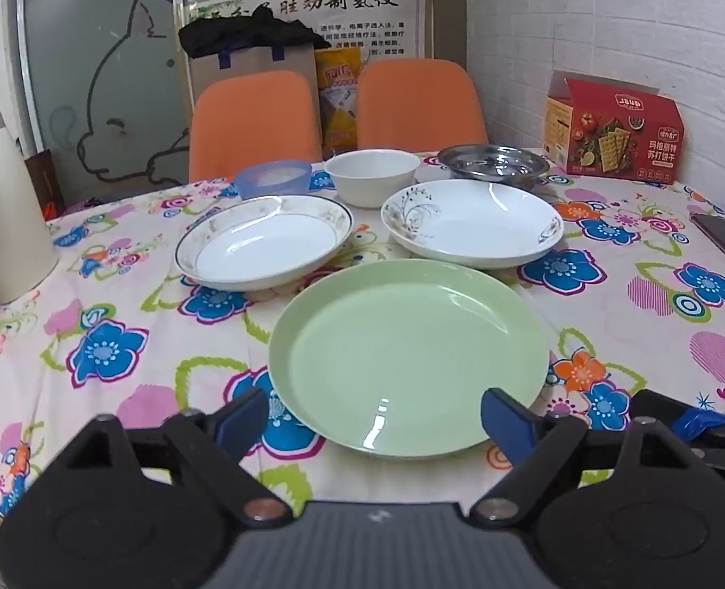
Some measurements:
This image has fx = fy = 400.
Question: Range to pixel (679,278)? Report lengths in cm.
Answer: Approximately 30.9 cm

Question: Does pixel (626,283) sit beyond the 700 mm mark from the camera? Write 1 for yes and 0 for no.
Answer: 0

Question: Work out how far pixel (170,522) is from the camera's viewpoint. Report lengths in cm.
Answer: Approximately 5.1 cm

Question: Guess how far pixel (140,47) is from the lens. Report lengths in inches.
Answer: Approximately 45.7 in

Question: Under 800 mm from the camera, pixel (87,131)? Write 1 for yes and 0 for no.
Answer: 0

